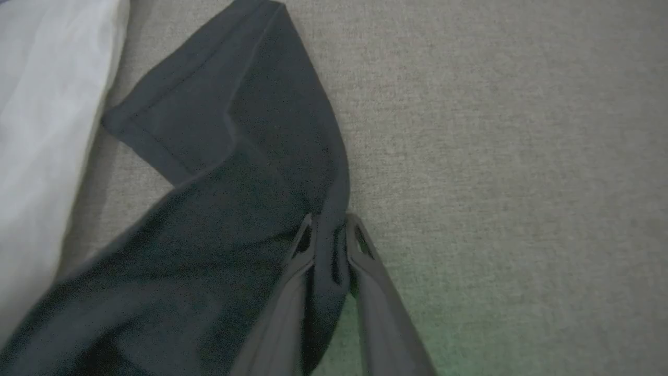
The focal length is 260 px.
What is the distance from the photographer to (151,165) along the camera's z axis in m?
0.109

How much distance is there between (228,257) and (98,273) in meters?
0.051

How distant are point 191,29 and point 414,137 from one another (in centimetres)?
13.9

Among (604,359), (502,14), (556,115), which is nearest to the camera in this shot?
(604,359)

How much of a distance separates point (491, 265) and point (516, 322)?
0.021 meters

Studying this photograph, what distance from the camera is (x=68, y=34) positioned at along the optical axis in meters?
0.136

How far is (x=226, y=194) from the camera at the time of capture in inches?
4.10

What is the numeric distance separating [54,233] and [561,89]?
9.65 inches

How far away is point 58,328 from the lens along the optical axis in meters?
0.088

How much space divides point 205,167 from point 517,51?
0.173 meters

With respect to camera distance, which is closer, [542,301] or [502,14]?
[542,301]

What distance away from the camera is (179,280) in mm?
95

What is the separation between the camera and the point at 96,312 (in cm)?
9.0

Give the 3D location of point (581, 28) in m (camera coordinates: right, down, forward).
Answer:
(0.156, -0.099, 0.149)

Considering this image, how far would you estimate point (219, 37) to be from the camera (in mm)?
132

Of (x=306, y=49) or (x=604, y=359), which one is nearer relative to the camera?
(x=604, y=359)

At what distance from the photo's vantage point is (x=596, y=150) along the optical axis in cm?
11.7

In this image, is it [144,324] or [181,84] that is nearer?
[144,324]

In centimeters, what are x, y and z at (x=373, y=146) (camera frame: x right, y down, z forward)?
(1.9, -1.8, 11.5)

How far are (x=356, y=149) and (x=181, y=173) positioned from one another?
76 millimetres

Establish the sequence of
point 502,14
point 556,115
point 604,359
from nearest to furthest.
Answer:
1. point 604,359
2. point 556,115
3. point 502,14

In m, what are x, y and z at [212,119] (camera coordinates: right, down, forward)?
(-0.053, -0.030, 0.116)

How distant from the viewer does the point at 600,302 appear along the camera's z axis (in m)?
0.094
